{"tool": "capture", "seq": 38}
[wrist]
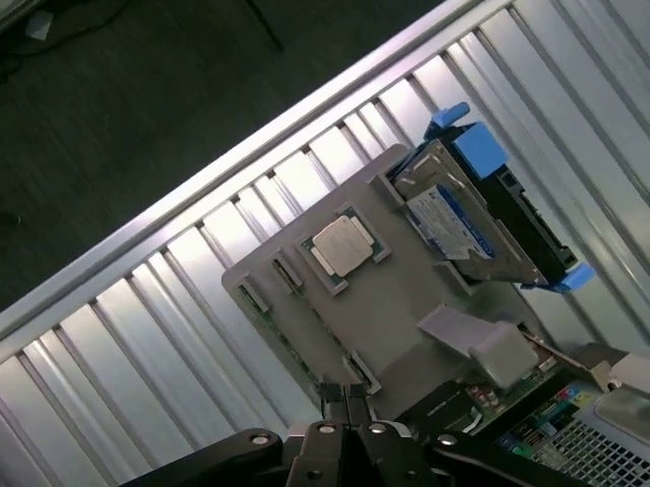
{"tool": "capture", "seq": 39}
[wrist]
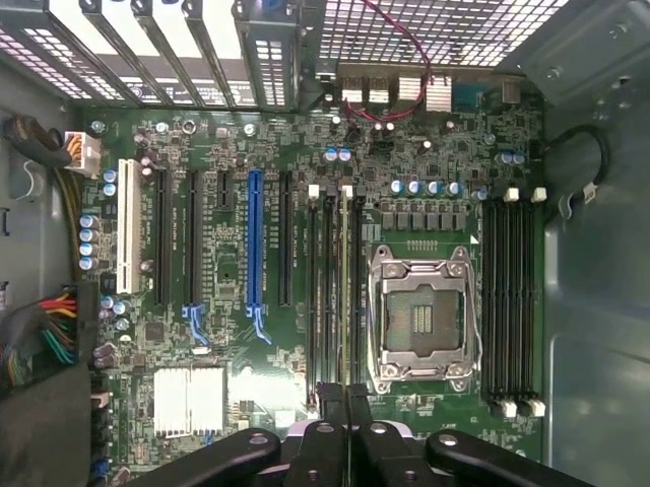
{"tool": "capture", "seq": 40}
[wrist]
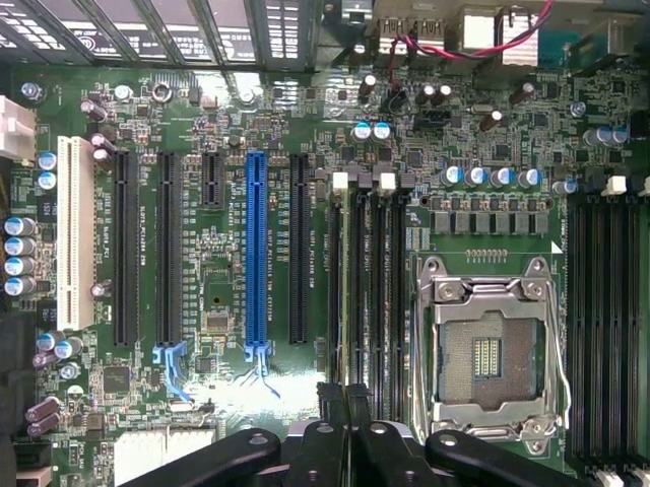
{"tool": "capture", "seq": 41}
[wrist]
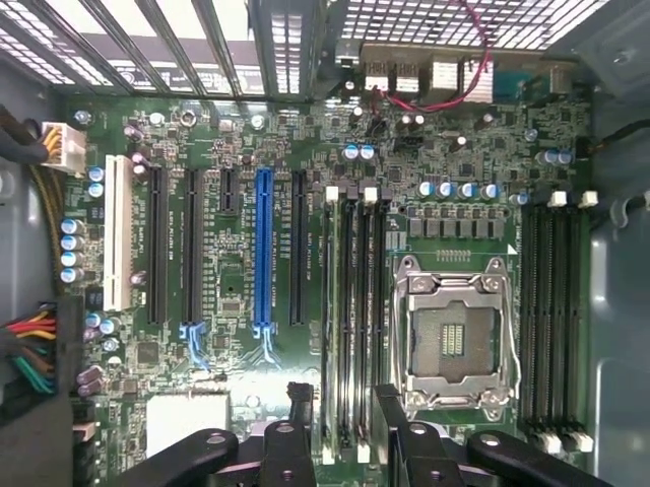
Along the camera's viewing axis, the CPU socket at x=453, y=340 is 246 millimeters out.
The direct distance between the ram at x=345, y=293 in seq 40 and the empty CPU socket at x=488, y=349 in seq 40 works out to 79 millimeters.
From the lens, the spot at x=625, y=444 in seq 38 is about 267 millimeters away.
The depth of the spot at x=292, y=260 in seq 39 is 276 millimeters.
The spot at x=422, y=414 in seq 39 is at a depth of 283 millimeters.
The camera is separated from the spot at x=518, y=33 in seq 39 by 210 millimeters.
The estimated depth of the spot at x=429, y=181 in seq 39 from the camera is 285 millimeters.
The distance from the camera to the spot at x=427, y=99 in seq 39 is 256 millimeters.
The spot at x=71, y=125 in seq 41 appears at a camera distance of 231 millimeters.
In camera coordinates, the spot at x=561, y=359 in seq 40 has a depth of 206 millimeters.
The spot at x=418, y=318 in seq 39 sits 280 millimeters from the camera.
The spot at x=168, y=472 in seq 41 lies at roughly 79 millimeters from the camera.
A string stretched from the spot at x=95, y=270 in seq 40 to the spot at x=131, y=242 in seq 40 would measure 22 millimeters.
